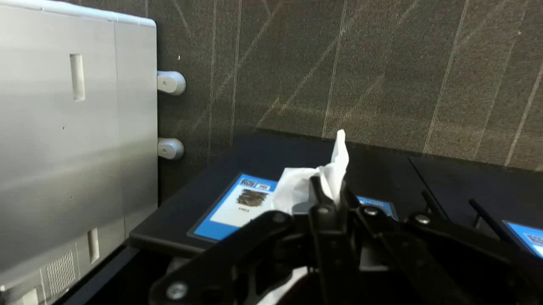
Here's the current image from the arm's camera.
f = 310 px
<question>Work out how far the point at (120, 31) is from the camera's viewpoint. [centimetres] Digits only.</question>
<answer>82.4</answer>
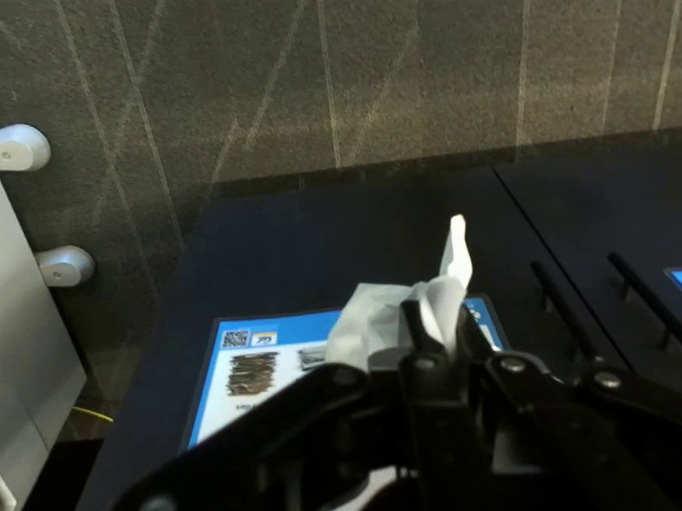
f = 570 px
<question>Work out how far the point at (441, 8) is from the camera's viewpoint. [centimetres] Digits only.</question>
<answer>83.5</answer>
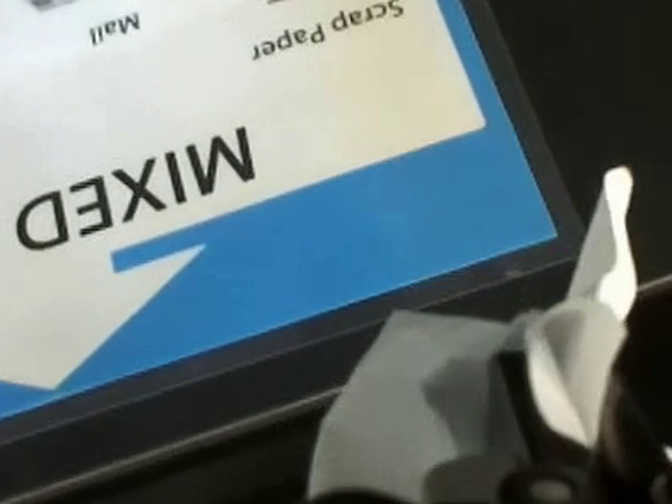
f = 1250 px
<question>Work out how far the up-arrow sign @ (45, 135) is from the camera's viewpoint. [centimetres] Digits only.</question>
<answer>37.3</answer>
